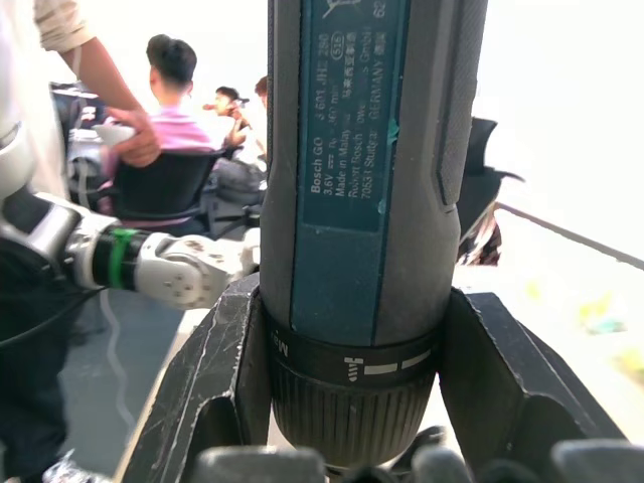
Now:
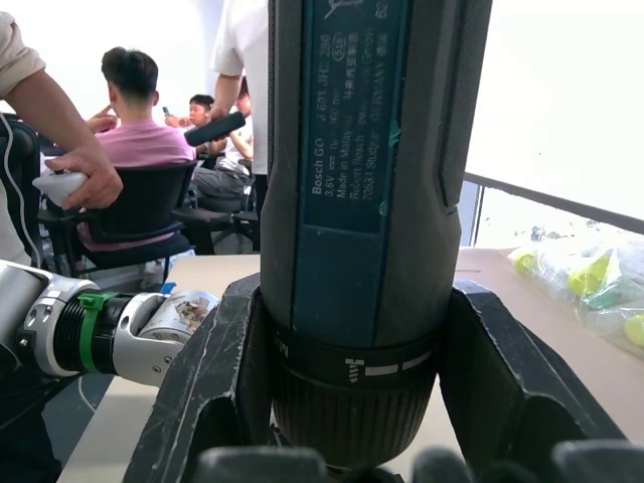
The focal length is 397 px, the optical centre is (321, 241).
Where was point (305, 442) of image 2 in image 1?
on the gripper
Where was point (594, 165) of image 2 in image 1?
[604, 207]
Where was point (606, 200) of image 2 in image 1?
[612, 241]
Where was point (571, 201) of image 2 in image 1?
[578, 238]
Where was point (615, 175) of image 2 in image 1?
[623, 219]
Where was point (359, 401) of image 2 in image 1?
on the gripper
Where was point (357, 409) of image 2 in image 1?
on the gripper
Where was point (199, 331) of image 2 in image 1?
on the gripper
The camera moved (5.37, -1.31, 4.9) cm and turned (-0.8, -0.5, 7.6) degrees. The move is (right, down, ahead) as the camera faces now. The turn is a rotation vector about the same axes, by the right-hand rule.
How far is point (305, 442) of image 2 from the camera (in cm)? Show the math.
In image 1: it moves with the camera, so can't triangulate
Depth by eye ≈ 8.4 cm
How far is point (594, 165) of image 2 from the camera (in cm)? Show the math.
In image 1: (604, 207)
Lens distortion: small
Without the rotation = (604, 207) rotated by (0.8, 0.5, -7.6) degrees = (602, 164)
Shift in x = 602 − 594 = 8 px, too small to triangulate
Depth by eye ≈ 83.9 cm
